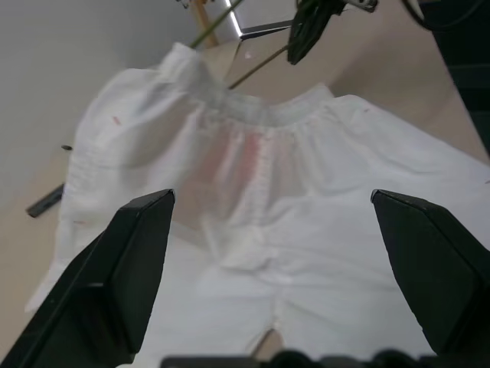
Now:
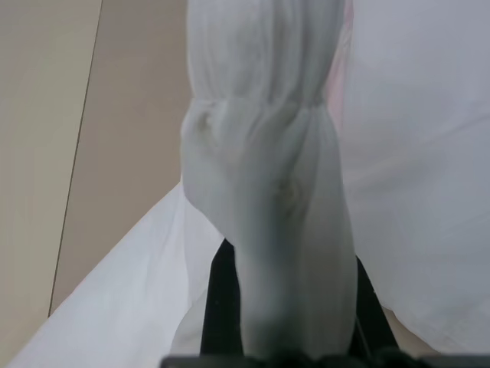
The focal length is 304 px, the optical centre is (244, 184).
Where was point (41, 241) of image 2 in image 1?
hidden
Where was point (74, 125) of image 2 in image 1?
hidden
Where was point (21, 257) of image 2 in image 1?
hidden
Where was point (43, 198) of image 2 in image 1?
hidden
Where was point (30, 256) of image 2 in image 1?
hidden
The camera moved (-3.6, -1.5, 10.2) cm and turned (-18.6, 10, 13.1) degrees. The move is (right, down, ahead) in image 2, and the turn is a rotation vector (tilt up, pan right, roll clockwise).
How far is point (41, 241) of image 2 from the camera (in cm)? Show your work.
Match in image 1: hidden, so can't triangulate
Estimated depth ≈ 27.4 cm
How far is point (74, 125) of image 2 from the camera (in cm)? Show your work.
Match in image 1: hidden, so can't triangulate
Estimated depth ≈ 30.9 cm
